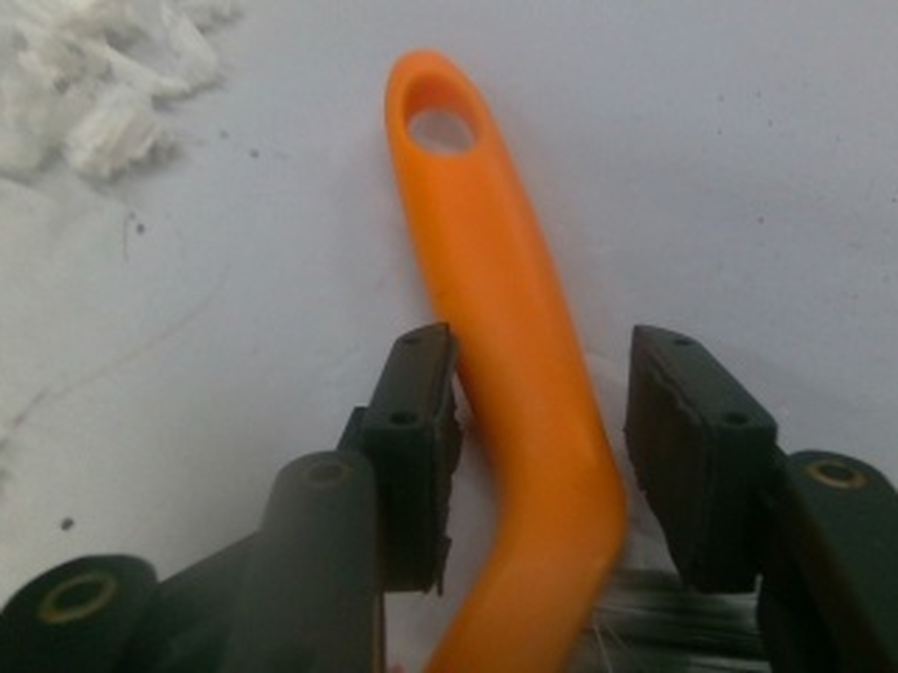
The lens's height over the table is 0.109 meters.
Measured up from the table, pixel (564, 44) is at 0.000 meters.
